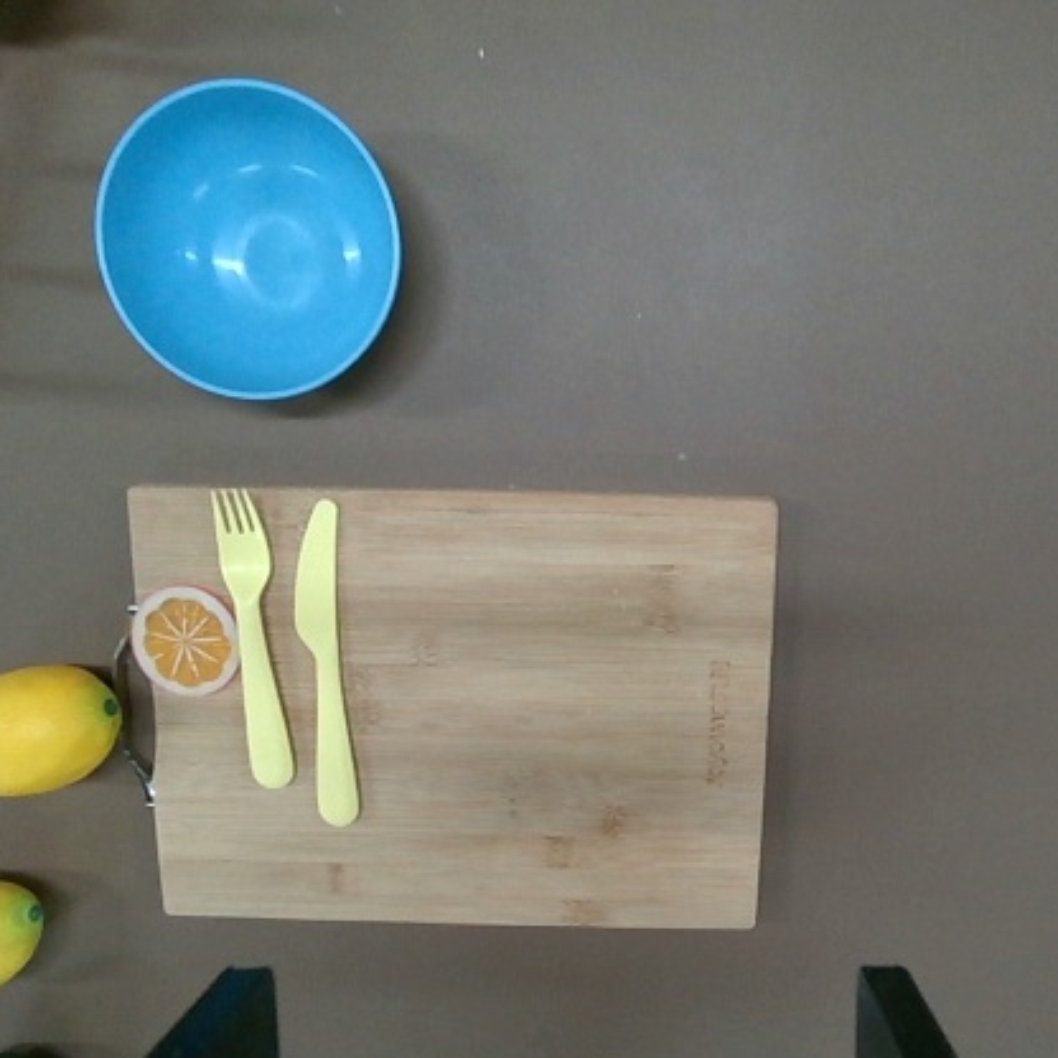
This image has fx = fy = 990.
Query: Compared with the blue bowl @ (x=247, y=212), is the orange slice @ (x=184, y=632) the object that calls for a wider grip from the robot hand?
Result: no
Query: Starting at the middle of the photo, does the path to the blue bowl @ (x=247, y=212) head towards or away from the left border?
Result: towards
